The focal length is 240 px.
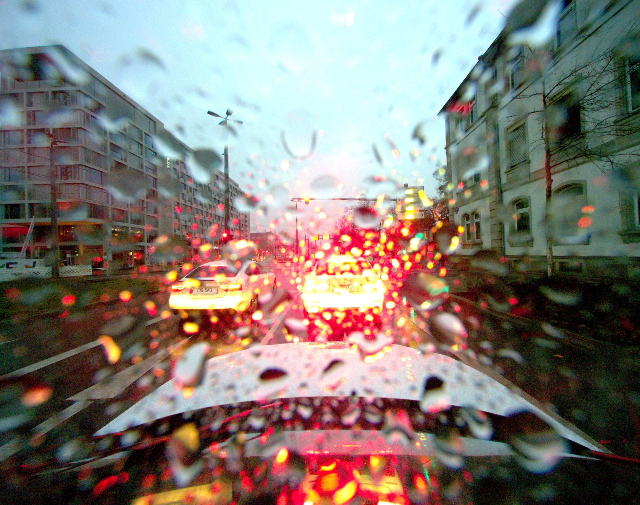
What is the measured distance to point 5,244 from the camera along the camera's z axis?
44.4 m

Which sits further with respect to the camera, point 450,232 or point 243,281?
point 450,232

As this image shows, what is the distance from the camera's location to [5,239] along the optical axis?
147 ft

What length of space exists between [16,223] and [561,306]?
66514 mm

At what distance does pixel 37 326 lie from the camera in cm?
561

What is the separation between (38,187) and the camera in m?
40.1

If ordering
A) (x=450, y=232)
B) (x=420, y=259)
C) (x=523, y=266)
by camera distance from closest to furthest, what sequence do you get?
(x=523, y=266) → (x=450, y=232) → (x=420, y=259)

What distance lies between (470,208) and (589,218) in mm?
7162

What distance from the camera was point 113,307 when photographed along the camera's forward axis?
289 inches

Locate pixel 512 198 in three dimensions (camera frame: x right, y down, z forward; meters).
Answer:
(9.77, -2.73, 12.47)

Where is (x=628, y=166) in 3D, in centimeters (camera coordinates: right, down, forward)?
(963, -265, 760)

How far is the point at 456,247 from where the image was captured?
17794 mm

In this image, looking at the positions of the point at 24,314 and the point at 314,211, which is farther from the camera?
the point at 314,211

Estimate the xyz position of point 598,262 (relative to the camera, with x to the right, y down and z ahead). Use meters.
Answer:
(9.75, 0.42, 8.52)

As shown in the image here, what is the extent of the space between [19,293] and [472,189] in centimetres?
2560

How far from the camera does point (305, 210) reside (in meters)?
68.6

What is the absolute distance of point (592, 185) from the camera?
8.65 metres

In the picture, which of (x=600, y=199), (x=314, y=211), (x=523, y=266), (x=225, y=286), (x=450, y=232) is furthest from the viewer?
(x=314, y=211)

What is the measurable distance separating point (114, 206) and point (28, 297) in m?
46.5

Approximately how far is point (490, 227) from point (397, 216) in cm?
534

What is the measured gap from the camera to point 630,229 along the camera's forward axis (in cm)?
752

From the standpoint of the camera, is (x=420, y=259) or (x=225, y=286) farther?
(x=420, y=259)

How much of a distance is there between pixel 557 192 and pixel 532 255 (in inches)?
113
